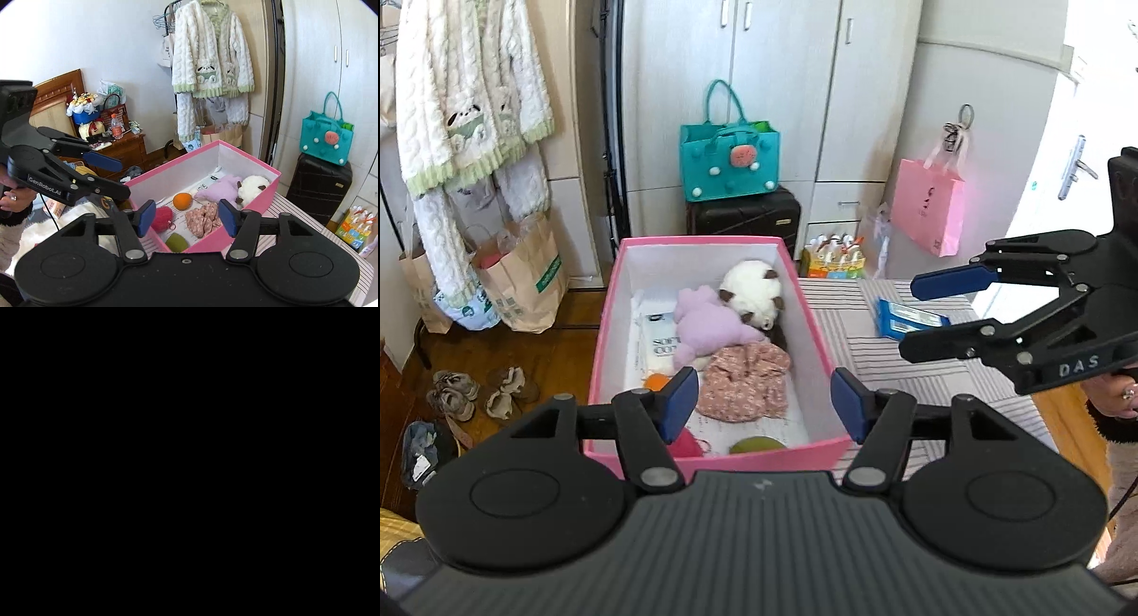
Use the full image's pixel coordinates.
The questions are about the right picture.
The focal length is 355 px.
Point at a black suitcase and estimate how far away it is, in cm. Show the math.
Position in the image: (745, 218)
Edges: (693, 202), (799, 224)
Size in the image = √((799 − 693)² + (224 − 202)²) = 108 px
Physical size ≈ 34.5 cm
Distance from the camera = focal length × physical size ÷ size in the image = 355 × 34.5 ÷ 108 = 113.4 cm
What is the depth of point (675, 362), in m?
0.372
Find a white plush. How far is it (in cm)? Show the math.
Position in the image: (752, 292)
Edges: (732, 268), (777, 314)
Size in the image = √((777 − 732)² + (314 − 268)²) = 64 px
Physical size ≈ 8.1 cm
Distance from the camera = focal length × physical size ÷ size in the image = 355 × 8.1 ÷ 64 = 44.9 cm
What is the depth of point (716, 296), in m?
0.432
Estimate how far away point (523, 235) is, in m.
0.938
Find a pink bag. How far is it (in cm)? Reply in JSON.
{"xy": [929, 209], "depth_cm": 105.3}
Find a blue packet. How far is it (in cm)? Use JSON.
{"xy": [907, 320], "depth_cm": 50.5}
